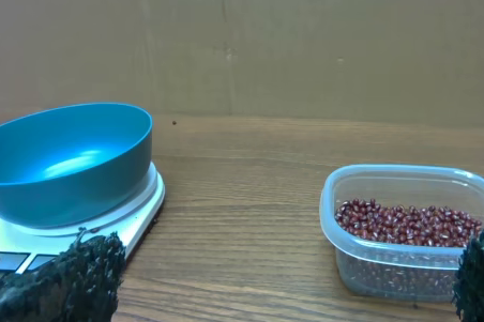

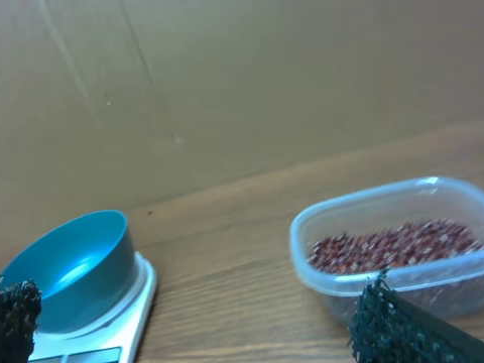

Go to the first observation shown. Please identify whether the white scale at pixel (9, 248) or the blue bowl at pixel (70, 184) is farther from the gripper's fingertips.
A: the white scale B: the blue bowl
A

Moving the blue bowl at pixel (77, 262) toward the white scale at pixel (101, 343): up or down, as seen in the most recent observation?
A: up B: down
B

